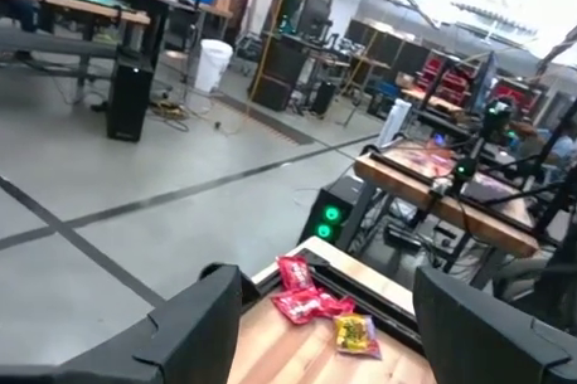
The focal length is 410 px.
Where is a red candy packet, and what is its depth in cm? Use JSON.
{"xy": [294, 267], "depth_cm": 73.0}
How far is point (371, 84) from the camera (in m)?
5.817
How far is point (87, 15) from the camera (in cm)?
326.8
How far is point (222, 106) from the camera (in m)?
5.231
